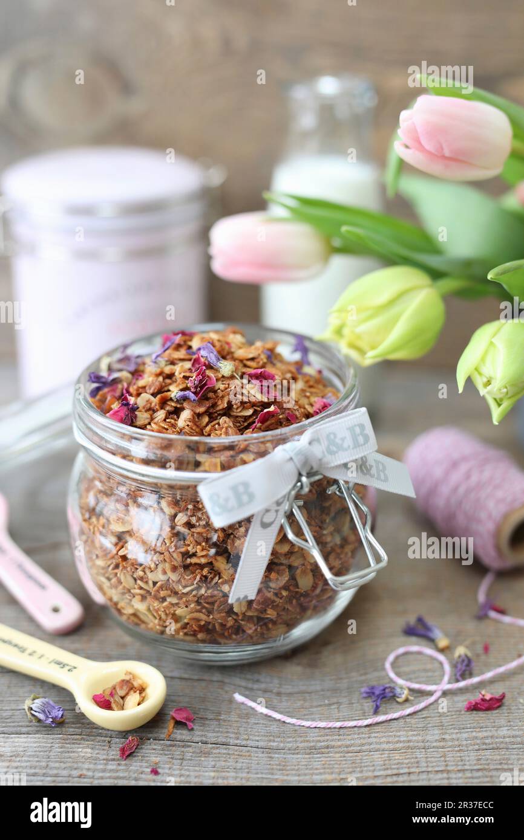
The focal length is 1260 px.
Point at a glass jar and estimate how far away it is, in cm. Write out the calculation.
Location: (181, 541)
Edge pixels: (75, 435), (336, 616)
Size in pixels = √((336 - 75)² + (616 - 435)²) = 318 px
Physical size ≈ 11.9 cm
Depth = focal length · physical size / size in pixels = 1260 · 11.9 / 318 = 47.2 cm
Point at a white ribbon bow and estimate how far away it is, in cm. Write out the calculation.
Location: (282, 475)
Edge pixels: (216, 526), (374, 435)
Size in pixels = √((374 - 216)² + (526 - 435)²) = 182 px
Physical size ≈ 6.6 cm
Depth = focal length · physical size / size in pixels = 1260 · 6.6 / 182 = 45.7 cm
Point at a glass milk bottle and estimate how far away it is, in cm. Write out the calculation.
Location: (325, 177)
Edge pixels: (304, 331), (340, 77)
Size in pixels = √((340 - 304)² + (331 - 77)²) = 257 px
Physical size ≈ 13.4 cm
Depth = focal length · physical size / size in pixels = 1260 · 13.4 / 257 = 65.7 cm
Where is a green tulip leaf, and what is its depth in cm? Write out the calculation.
Location: (351, 217)
Edge pixels: (264, 197), (491, 261)
Size in pixels = √((491 - 264)² + (261 - 197)²) = 236 px
Physical size ≈ 10.6 cm
Depth = focal length · physical size / size in pixels = 1260 · 10.6 / 236 = 56.6 cm
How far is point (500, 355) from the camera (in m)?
0.484
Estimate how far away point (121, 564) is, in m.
0.476
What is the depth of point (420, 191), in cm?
63.4
